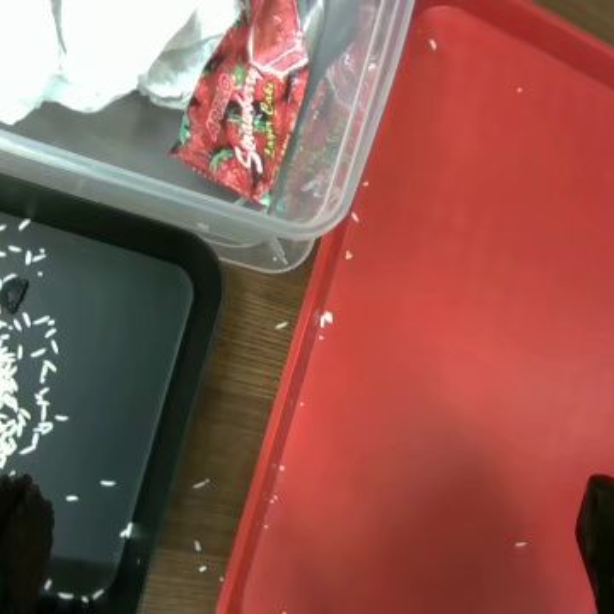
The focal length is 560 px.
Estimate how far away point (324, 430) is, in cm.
29.3
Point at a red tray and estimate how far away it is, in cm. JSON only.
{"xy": [515, 367], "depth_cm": 33.0}
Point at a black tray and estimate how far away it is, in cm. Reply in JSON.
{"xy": [130, 287], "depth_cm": 26.7}
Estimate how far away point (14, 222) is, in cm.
25.2
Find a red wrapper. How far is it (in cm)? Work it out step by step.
Position in the image: (251, 87)
Edges: (201, 78), (298, 111)
Size in pixels = sqrt((298 - 201)^2 + (111 - 78)^2) = 102 px
Real size: about 5.0 cm
Depth = focal length * real size / size in pixels = 560 * 5.0 / 102 = 27.5 cm
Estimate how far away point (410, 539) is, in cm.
30.5
